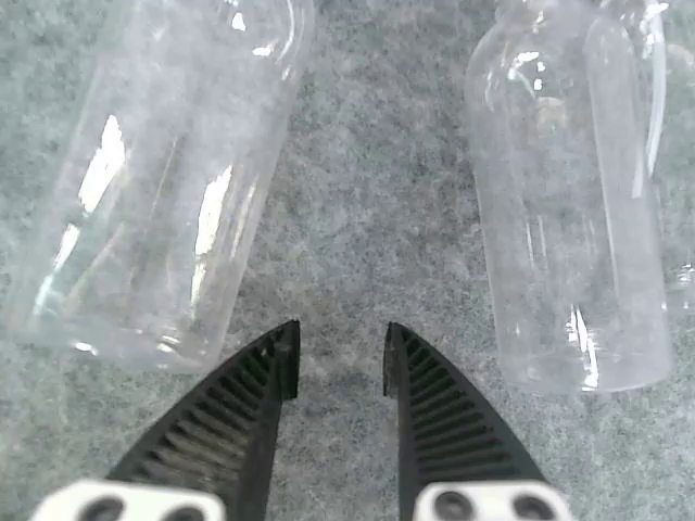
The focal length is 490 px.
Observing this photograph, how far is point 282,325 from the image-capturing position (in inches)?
5.01

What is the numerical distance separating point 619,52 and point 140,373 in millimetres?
173

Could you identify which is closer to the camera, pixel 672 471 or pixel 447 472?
pixel 447 472

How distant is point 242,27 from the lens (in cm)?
13.4

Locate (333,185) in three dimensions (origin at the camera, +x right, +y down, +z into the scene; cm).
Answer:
(-0.6, -2.2, 13.8)

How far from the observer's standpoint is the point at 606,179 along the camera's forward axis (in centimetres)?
15.7

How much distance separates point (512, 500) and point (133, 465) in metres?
0.06

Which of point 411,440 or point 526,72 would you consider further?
point 526,72

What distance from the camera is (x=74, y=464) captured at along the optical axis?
0.401 feet

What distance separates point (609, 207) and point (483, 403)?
0.09 meters

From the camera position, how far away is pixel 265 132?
0.14 m

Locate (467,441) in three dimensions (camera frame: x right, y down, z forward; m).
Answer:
(0.021, 0.034, 0.092)

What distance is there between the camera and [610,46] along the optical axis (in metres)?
0.16

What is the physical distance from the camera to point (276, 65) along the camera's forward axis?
0.14m

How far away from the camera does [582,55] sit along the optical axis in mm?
156

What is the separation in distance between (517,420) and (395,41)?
119 mm

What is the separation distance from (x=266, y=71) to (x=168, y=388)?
89 mm

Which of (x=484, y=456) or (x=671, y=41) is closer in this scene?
(x=484, y=456)

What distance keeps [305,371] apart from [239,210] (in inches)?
1.88

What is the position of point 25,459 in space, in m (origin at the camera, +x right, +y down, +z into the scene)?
(-0.081, 0.049, 0.120)

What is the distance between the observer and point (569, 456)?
15.2cm
